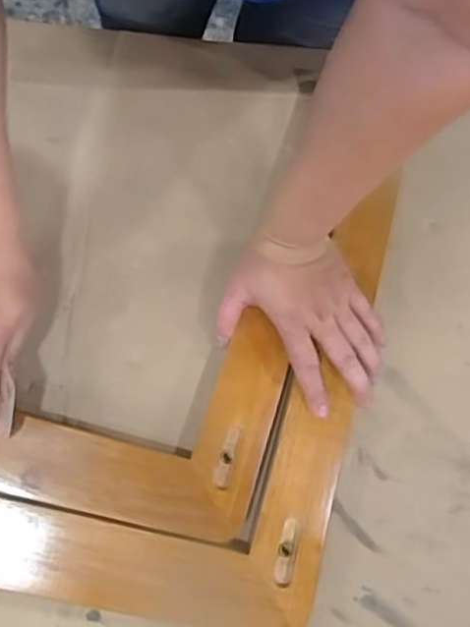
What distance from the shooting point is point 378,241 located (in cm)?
57.4

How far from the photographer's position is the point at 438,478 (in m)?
0.570

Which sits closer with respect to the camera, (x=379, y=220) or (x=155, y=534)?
(x=155, y=534)

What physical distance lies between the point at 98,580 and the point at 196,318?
0.219m

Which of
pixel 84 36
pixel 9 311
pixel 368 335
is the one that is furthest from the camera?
pixel 84 36

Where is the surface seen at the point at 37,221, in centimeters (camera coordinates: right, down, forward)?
(-18.3, -8.5, 57.7)

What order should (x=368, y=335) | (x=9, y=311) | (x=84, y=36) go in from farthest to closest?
(x=84, y=36) → (x=368, y=335) → (x=9, y=311)

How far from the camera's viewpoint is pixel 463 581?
0.551 meters

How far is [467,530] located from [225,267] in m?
0.286

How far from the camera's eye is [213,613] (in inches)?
20.49

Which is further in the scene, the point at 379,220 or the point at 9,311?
the point at 379,220

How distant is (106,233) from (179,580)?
0.291 meters

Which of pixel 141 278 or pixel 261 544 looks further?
pixel 141 278

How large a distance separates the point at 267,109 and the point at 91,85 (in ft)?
0.584

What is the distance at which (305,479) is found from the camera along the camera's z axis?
53.9 centimetres

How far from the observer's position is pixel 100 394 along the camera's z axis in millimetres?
560

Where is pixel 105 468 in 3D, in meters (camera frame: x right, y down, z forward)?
(-0.103, 0.120, 0.522)

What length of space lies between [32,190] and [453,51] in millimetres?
393

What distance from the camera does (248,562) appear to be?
0.520m

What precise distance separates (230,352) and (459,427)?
20.6cm

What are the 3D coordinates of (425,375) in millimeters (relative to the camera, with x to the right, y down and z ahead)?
(164, 51, 593)

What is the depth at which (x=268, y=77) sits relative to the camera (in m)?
0.651

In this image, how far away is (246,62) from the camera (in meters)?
0.673
